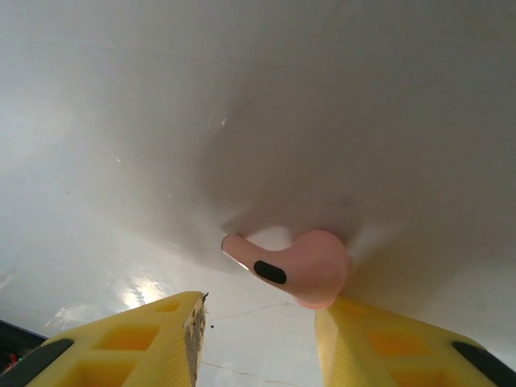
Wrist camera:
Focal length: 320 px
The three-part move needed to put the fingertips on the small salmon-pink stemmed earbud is 0.4 inches to the right, 1.0 inches up and 0.5 inches back.
